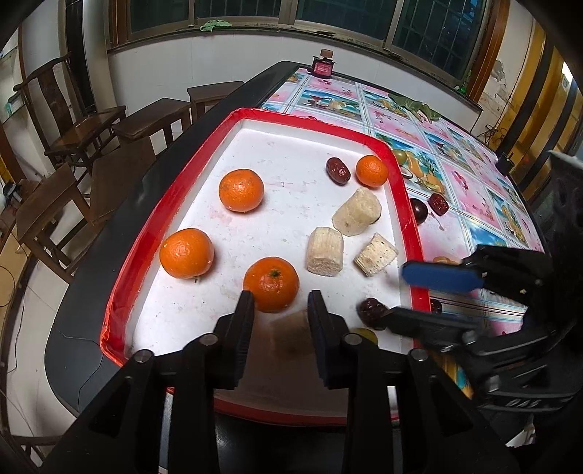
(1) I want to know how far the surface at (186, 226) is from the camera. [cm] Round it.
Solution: About 18 cm from the camera.
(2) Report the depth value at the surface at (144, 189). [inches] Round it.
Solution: Somewhere near 8 in.
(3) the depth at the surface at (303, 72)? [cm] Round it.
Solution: The camera is 53 cm from the surface at (303, 72).
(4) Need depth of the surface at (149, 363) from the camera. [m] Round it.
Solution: It's roughly 0.06 m from the lens.
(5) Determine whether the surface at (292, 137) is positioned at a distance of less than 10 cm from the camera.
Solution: no
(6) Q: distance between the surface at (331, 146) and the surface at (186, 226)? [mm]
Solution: Approximately 209 mm.
